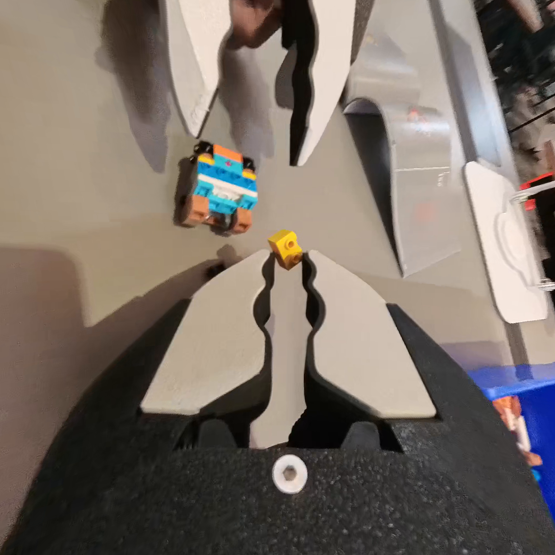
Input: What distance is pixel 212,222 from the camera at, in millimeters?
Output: 170
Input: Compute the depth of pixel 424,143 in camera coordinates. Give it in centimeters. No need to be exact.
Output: 28
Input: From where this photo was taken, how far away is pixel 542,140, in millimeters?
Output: 3147
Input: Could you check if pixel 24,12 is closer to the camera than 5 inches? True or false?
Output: False.
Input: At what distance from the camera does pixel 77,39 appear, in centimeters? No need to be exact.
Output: 16
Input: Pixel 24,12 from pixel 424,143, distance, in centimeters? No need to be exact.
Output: 30
